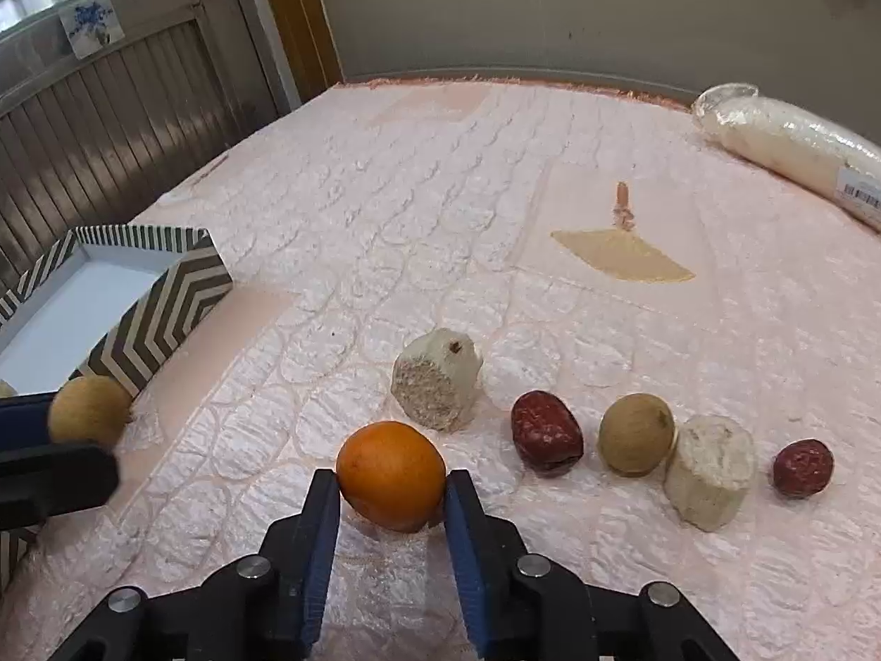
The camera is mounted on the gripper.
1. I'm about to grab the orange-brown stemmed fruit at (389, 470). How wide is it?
3.1 cm
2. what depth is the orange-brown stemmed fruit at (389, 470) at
11.0 cm
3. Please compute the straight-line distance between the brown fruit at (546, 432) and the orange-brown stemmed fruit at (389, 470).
4.8 cm
